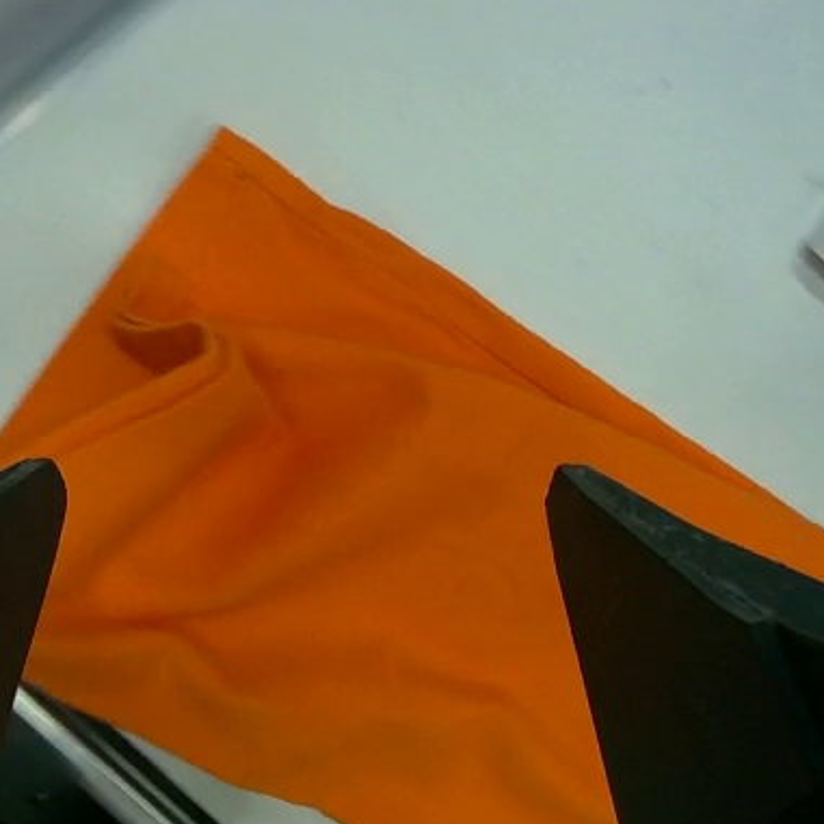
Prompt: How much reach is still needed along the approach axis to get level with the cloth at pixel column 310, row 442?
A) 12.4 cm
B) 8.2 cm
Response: A

